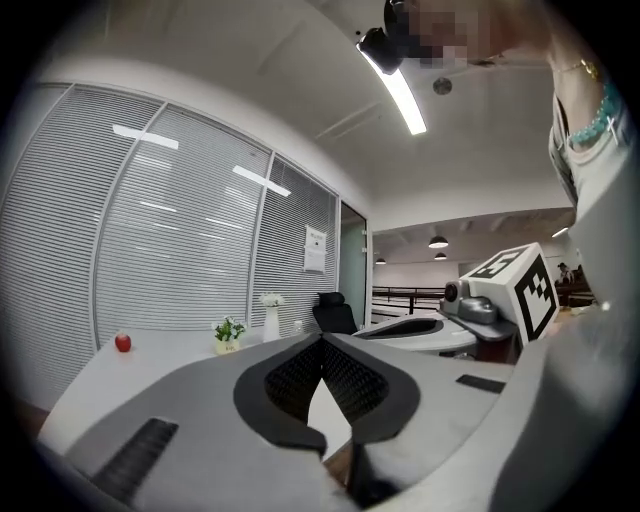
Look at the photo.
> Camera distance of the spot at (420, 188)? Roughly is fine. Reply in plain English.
The distance between the lens and the spot at (420, 188) is 243 centimetres.
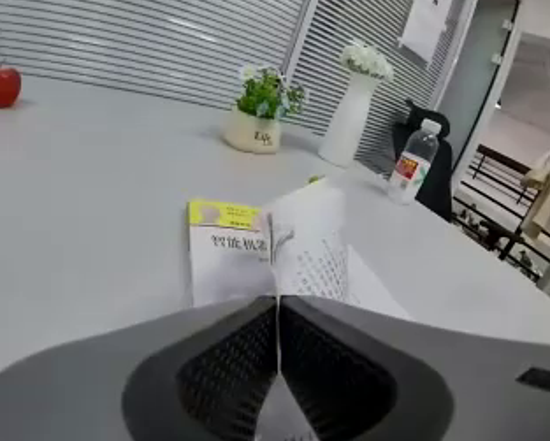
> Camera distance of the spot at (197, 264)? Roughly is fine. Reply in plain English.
The distance between the lens and the spot at (197, 264) is 22 centimetres.
